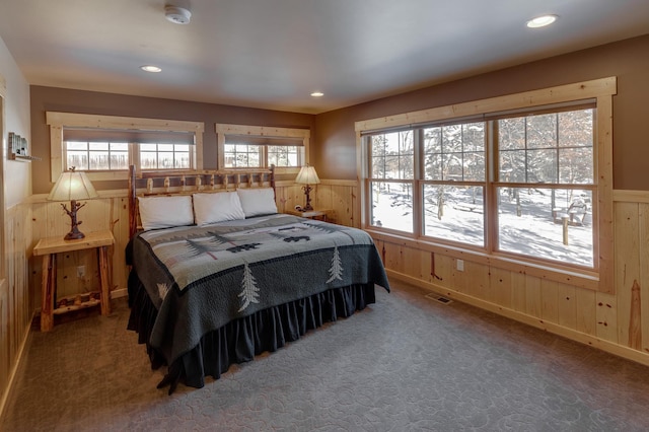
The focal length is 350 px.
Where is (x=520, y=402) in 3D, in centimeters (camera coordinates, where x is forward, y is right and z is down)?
(210, 117, 111)

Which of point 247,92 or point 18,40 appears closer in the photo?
point 18,40

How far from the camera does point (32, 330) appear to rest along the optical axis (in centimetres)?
315

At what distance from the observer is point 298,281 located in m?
2.92

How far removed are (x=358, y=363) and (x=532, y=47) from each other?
2683 millimetres

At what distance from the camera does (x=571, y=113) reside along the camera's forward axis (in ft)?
9.30

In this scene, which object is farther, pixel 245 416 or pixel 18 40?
pixel 18 40

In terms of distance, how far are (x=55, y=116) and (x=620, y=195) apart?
5016 mm

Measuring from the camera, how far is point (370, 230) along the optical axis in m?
4.76

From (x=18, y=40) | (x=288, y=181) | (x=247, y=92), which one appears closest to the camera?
(x=18, y=40)

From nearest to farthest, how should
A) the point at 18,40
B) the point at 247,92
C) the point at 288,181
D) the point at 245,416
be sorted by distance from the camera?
the point at 245,416, the point at 18,40, the point at 247,92, the point at 288,181

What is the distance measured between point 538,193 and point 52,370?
4.06m

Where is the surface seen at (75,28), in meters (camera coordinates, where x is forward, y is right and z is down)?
(2.21, -1.56, -1.17)

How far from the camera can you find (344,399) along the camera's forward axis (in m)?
2.15

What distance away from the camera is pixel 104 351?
9.06 feet

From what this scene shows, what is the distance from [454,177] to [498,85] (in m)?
0.97

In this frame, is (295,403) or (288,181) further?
(288,181)

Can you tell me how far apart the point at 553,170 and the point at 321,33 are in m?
2.20

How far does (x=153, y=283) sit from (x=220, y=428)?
1.29 m

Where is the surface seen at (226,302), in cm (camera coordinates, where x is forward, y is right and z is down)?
(249, -69, 61)

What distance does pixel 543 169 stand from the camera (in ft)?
9.98

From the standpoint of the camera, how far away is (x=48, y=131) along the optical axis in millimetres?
3537

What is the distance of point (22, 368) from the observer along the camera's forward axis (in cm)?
251
